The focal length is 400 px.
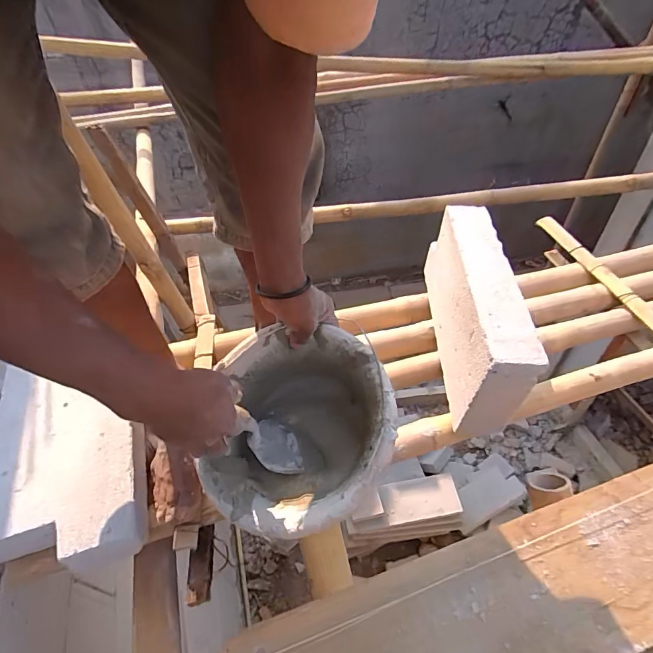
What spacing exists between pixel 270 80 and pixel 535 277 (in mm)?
880

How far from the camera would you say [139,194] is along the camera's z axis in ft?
3.72

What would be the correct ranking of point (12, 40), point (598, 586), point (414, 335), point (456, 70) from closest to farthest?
point (598, 586) → point (12, 40) → point (414, 335) → point (456, 70)

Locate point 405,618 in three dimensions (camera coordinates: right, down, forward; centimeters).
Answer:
(6.2, 22.8, 31.6)

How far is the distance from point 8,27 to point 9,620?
83.6 cm

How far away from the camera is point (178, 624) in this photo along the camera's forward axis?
592 mm

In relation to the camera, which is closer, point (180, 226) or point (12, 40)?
point (12, 40)

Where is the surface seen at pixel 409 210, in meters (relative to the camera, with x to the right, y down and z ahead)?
(0.289, -0.405, 1.416)

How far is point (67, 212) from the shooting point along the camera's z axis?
0.41 meters

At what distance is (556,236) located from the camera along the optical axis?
1.05 meters

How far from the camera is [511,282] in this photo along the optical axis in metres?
0.64

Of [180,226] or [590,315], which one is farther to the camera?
[180,226]

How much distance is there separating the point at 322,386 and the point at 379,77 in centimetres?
204.7

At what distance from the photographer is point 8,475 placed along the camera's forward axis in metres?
0.59

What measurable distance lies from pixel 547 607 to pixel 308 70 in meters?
0.49

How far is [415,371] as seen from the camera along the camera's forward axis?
84.6cm

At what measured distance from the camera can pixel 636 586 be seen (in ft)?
1.05

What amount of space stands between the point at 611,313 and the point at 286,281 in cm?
81.1

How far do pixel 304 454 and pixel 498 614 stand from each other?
326 millimetres

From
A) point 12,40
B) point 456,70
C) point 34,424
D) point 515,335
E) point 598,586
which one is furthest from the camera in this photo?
point 456,70

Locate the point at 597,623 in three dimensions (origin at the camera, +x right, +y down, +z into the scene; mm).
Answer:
(205, 225, 306)

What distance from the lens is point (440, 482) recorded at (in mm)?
2373

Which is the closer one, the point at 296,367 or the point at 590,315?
the point at 296,367
